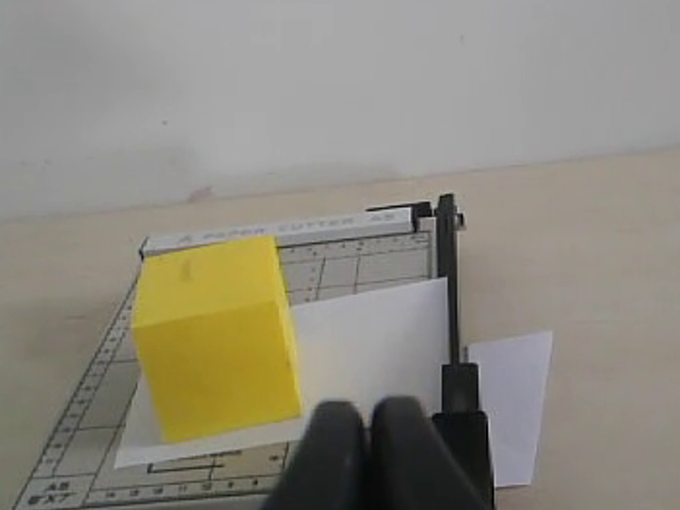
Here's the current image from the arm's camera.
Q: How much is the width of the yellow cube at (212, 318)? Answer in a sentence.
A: The breadth of the yellow cube at (212, 318) is about 62 millimetres.
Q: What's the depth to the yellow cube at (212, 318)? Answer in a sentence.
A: The camera sees the yellow cube at (212, 318) at a depth of 381 millimetres.
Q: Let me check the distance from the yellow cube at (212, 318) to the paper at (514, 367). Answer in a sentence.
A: The segment joining the yellow cube at (212, 318) and the paper at (514, 367) has a length of 166 millimetres.
